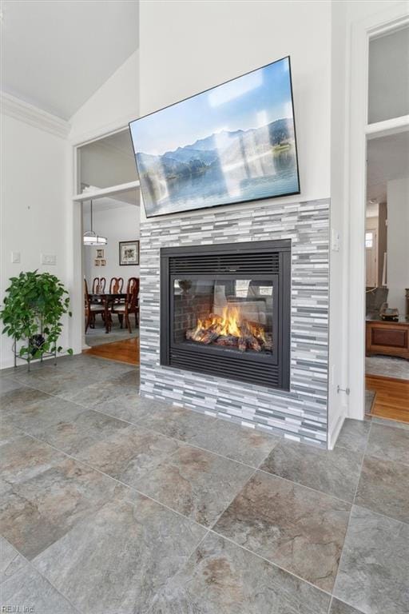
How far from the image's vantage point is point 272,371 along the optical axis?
77.8 inches

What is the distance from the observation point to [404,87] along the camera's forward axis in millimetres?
2207

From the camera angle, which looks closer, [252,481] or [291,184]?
[252,481]

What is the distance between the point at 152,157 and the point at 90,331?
4282mm

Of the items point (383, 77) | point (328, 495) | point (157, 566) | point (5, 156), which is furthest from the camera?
point (5, 156)

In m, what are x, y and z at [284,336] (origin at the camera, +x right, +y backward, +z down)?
(0.48, -1.92, 0.17)

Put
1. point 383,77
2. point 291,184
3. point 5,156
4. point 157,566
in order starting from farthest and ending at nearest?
point 5,156 → point 383,77 → point 291,184 → point 157,566

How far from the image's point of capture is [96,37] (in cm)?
316

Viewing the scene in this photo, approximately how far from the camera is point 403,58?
87.4 inches

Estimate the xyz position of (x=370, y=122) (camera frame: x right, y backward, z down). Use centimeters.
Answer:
(115, -223, -128)

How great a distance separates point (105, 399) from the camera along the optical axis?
2545mm

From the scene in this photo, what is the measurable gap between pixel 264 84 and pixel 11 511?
91.5 inches

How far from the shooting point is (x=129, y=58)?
3.45 meters

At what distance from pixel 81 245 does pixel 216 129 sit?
2745mm

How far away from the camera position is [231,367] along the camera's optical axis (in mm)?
2145

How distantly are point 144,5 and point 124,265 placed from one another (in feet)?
19.7

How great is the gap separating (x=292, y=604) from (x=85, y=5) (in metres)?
4.30

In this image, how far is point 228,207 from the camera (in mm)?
2098

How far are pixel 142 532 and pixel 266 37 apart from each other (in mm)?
2620

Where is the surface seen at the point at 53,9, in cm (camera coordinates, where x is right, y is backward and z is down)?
(-136, -289, -268)

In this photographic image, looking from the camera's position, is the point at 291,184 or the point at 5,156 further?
the point at 5,156

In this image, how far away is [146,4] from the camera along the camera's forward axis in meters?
2.46

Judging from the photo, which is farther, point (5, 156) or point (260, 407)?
point (5, 156)
